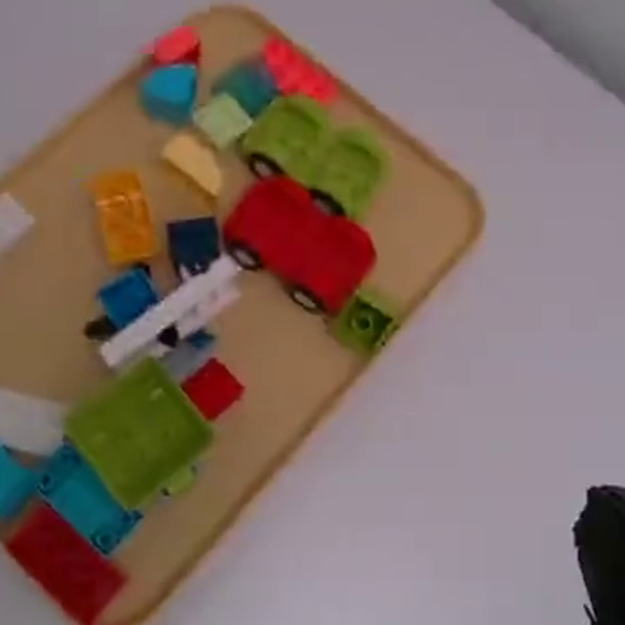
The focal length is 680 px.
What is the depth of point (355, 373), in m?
0.44
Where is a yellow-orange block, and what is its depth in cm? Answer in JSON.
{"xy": [125, 219], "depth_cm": 43.7}
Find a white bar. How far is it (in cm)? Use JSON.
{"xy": [172, 310], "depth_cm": 40.2}
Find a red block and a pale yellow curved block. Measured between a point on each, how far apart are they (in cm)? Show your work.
Red block: at (66, 561), depth ≈ 37.3 cm
Pale yellow curved block: at (194, 163), depth ≈ 44.5 cm
Gap across the image ≈ 24.2 cm
Depth gap = 44.5 - 37.3 = 7.2 cm
Total distance = √(gap across the image² + depth gap²) = √(24.2² + 7.2²) = 25.2 cm
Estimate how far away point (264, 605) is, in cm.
39.5
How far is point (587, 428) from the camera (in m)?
0.44
